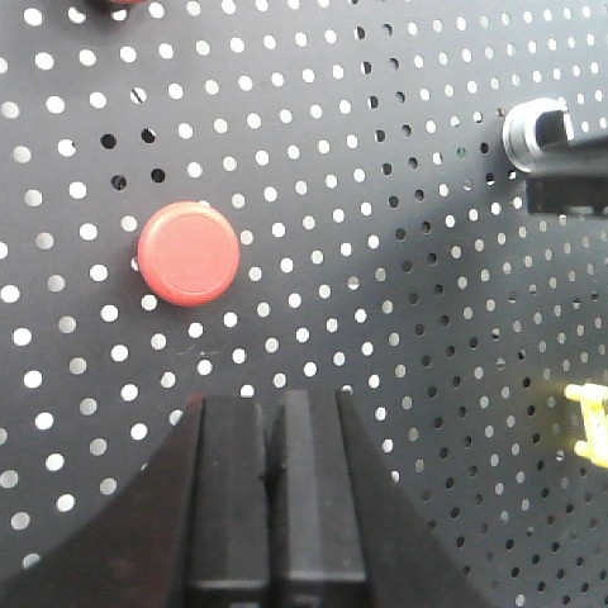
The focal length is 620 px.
Query: I'm curious how wide the red button @ (188, 256) is.
(a) 2.3 inches
(b) 1.6 inches
(c) 3.3 inches
Result: b
Query: How far back from the lens is the pegboard @ (335, 123)?
(a) 20.2 inches
(b) 11.4 inches
Result: b
